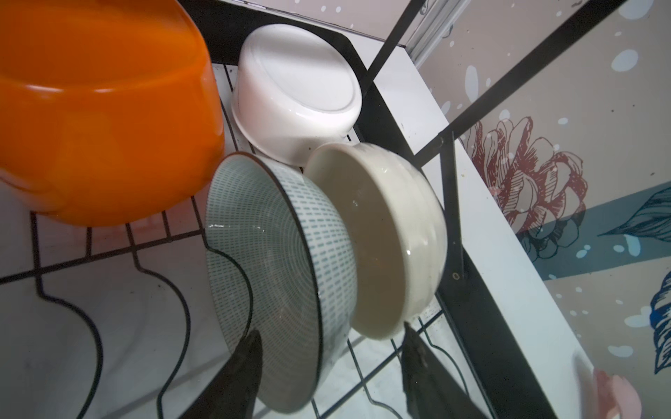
The lateral and vertical move bringing the gripper in line with the patterned bowl near (311,250) is 0.3 in left and 1.5 in up.
The white bowl near (297,93) sits 5.9 in from the gripper's fingertips.
To be level with the orange bowl near (113,123), the gripper must still advance 1.5 in.
The image puts the patterned bowl near (311,250) at a depth of 3.1 in.
Going by the hand-eye camera, the hand must shift toward the orange bowl near (113,123) up.
